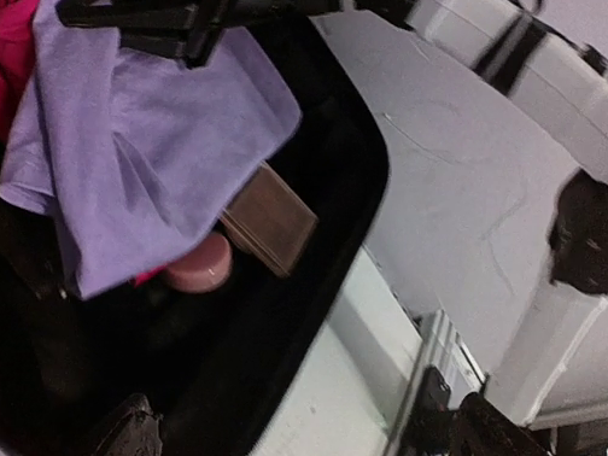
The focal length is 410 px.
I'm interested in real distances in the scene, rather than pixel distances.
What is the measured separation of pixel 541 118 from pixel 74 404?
0.33m

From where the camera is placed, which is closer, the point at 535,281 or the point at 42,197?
the point at 42,197

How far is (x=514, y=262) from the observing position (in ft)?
1.66

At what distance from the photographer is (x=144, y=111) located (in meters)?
0.24

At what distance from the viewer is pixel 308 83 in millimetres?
408

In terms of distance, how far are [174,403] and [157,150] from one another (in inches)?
6.03

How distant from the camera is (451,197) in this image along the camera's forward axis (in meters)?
0.50

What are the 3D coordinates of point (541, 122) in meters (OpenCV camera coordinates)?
(0.154, -0.067, 0.231)

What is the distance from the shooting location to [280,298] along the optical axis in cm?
28.7

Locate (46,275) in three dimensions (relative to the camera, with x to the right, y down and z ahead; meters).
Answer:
(-0.142, 0.028, 0.196)

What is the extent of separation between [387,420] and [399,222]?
0.849 ft

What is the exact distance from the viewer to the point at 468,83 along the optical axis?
1.363 feet

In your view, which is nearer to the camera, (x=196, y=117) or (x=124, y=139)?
(x=124, y=139)

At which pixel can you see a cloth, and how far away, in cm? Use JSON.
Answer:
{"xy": [139, 155], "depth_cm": 22.8}

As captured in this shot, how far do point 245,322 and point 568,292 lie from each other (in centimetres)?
24.0

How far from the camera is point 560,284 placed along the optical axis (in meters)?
0.27

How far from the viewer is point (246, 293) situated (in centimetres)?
29.2
